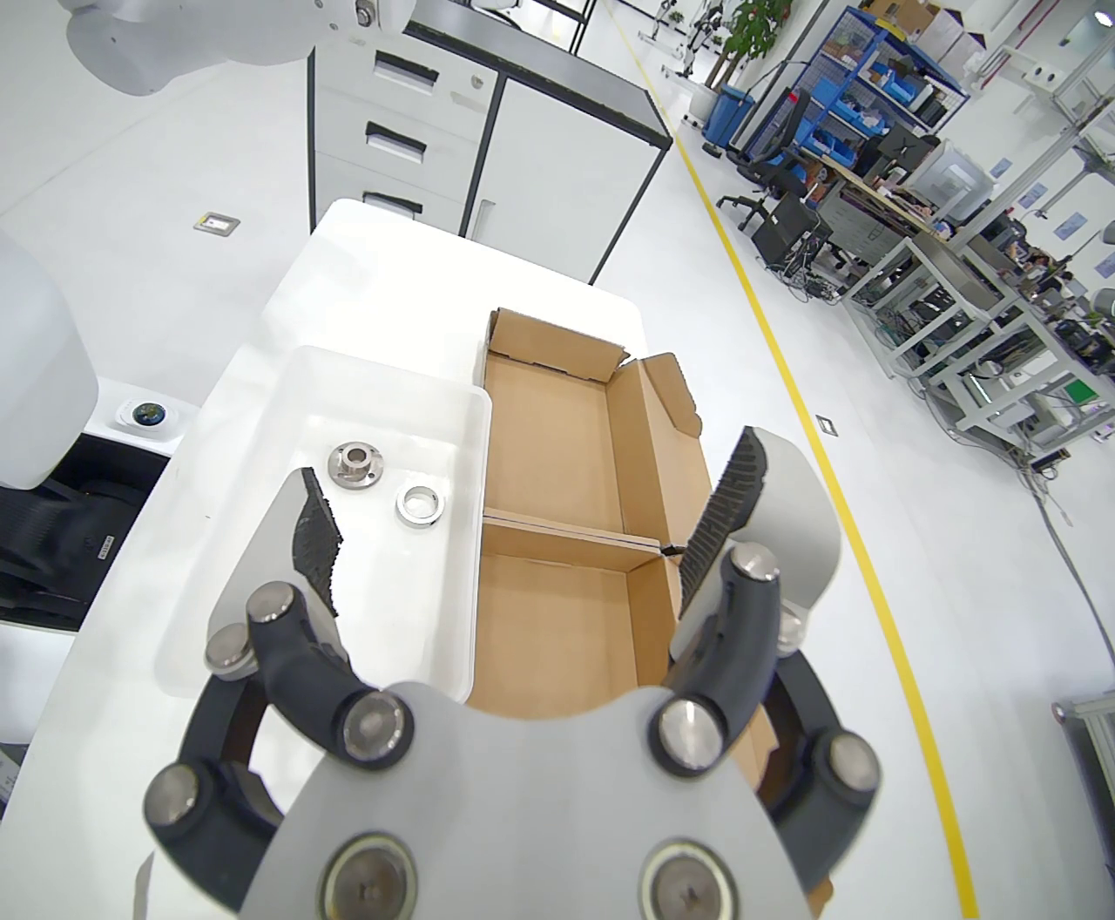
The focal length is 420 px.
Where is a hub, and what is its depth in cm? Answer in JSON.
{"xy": [356, 466], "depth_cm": 43.2}
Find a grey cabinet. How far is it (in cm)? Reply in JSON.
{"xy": [486, 112], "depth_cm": 87.2}
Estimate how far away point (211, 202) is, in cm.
156.9
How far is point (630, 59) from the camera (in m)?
5.081
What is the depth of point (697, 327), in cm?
234.9
